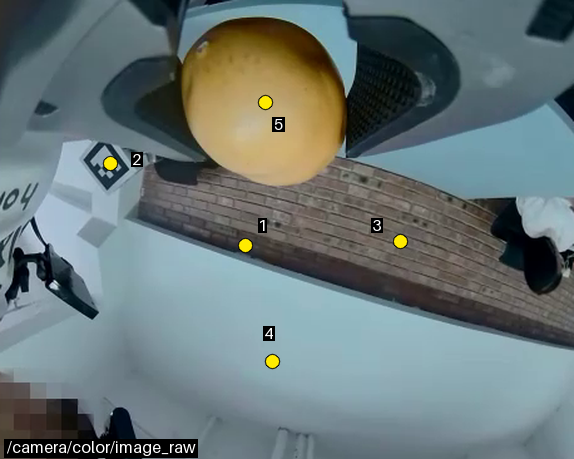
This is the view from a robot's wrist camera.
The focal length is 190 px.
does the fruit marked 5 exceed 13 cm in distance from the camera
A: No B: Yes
A
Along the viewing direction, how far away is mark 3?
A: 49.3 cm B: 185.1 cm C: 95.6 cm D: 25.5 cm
C
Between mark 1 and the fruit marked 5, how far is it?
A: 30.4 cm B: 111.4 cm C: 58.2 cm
B
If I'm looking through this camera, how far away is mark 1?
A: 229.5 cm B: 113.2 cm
B
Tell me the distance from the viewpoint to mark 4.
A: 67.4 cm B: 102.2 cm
B
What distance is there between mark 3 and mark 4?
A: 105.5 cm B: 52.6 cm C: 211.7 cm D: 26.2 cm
A
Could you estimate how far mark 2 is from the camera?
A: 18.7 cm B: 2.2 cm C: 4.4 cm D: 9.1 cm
A
